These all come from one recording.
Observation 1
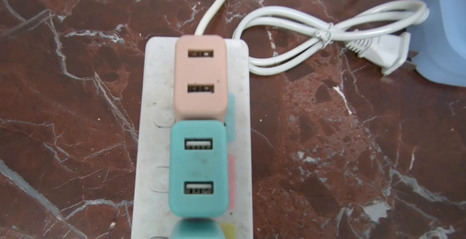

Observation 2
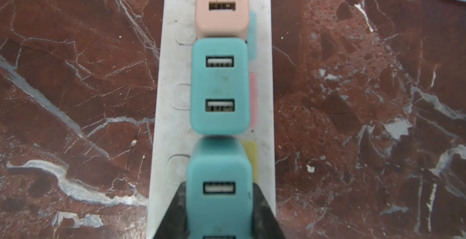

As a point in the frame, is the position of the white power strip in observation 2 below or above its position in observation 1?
above
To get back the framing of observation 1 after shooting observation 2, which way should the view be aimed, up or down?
up
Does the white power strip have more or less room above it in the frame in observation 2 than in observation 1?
less
